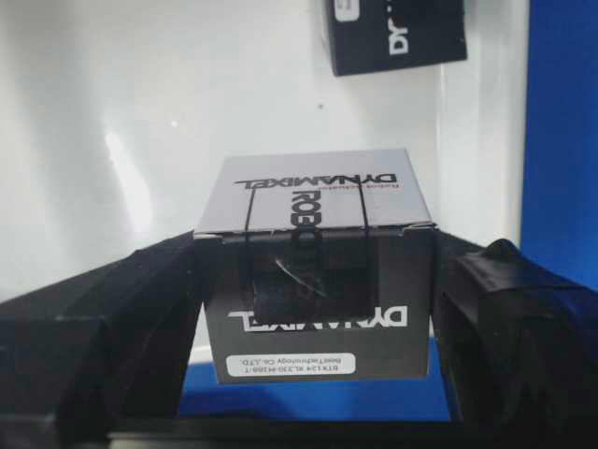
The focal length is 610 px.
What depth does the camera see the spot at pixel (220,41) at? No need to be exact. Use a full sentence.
Seen from the camera, the spot at pixel (220,41) lies at a depth of 10 in.
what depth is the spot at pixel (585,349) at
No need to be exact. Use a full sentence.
Relative to the camera, the spot at pixel (585,349) sits at a depth of 3 in.
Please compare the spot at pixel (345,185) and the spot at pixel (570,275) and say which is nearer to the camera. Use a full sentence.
For the spot at pixel (345,185) versus the spot at pixel (570,275), closer to the camera is the spot at pixel (345,185).
